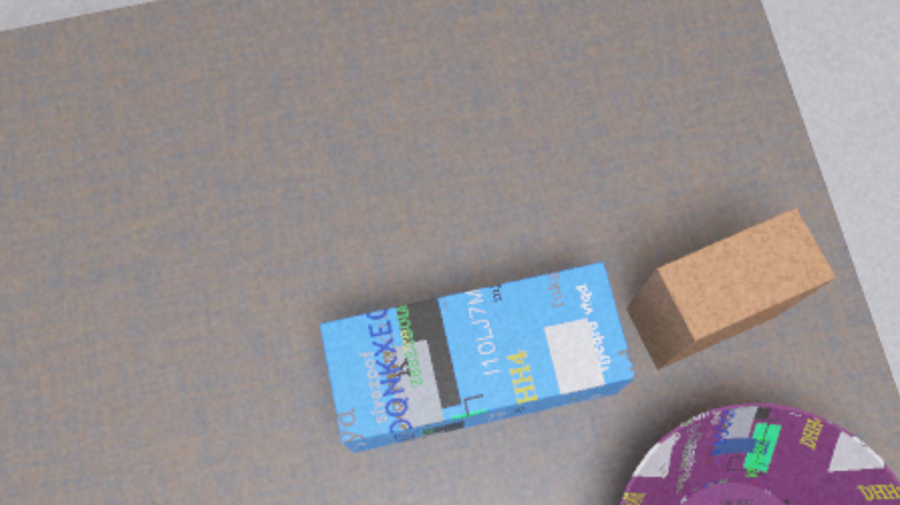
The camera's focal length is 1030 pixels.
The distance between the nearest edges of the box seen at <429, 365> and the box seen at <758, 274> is 2.3 centimeters.
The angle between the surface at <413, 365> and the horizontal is 0°.
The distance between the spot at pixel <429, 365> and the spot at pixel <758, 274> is 20.8 centimeters.
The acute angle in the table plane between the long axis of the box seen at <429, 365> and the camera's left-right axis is 13°.
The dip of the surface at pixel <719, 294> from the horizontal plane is 0°.
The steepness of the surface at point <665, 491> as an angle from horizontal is 61°.
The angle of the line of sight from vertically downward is 15°.
